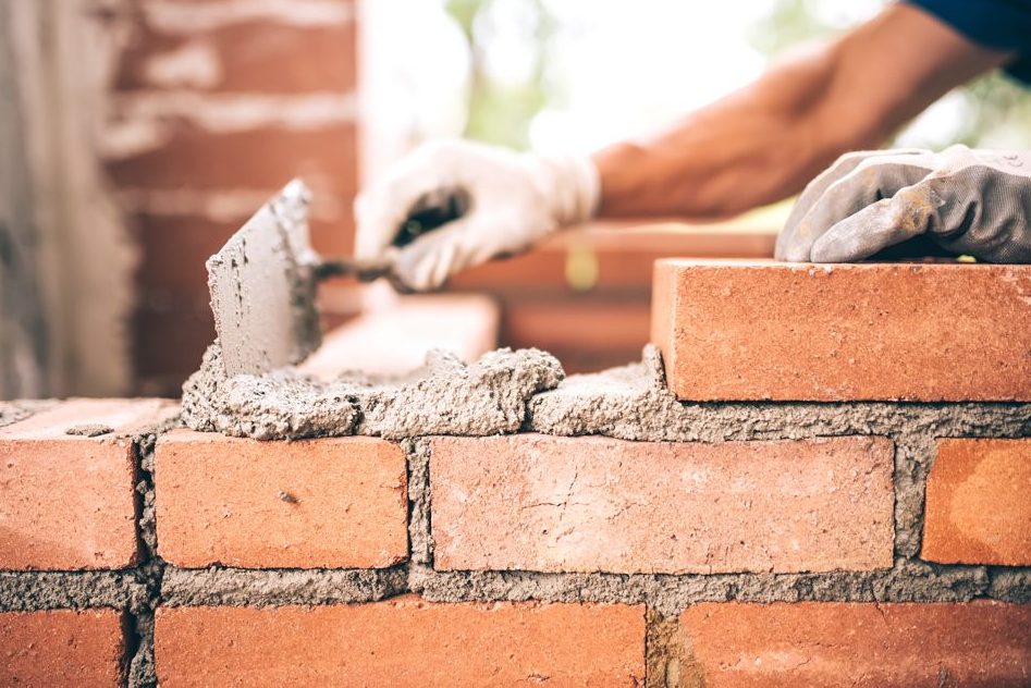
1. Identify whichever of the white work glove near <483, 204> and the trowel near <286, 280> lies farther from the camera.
I'd go with the white work glove.
